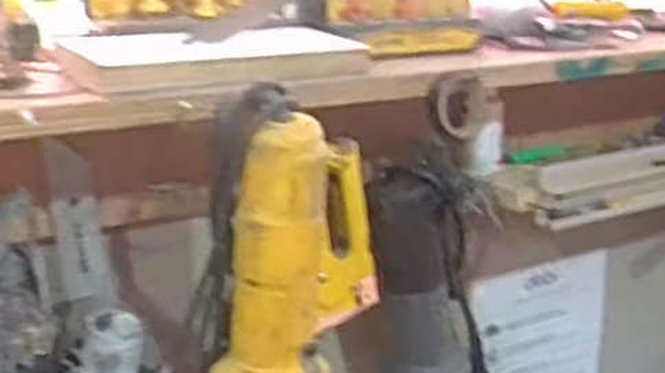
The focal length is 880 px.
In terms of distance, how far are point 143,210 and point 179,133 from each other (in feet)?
0.236

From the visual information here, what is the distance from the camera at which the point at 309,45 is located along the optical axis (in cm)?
64.3

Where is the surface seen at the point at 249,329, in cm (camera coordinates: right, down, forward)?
(-5.6, 9.8, 59.9)

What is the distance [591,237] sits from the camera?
3.272 ft

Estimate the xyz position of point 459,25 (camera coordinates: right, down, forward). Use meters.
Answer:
(0.112, -0.142, 0.766)

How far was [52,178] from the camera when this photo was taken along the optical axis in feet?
2.118

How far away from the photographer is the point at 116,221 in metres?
0.699

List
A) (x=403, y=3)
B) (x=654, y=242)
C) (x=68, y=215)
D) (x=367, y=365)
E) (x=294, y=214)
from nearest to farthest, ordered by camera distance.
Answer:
(x=294, y=214), (x=68, y=215), (x=403, y=3), (x=367, y=365), (x=654, y=242)

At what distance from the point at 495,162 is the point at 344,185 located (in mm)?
176

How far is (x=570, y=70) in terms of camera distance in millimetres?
743

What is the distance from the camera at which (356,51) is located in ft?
2.132

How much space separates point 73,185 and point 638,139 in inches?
23.37

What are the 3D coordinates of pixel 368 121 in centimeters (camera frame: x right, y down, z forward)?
(3.2, -5.7, 77.1)

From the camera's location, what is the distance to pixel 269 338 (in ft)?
1.949

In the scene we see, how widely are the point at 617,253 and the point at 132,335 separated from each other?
632mm

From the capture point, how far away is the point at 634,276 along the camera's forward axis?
1.046 meters

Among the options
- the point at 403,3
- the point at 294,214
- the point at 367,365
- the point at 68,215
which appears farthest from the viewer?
the point at 367,365

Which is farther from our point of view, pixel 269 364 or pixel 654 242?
pixel 654 242

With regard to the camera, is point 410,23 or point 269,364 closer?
point 269,364

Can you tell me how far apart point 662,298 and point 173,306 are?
0.649 meters

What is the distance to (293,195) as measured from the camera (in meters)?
0.576

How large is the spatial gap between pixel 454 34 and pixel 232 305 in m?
0.303

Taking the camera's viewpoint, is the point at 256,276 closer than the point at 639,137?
Yes
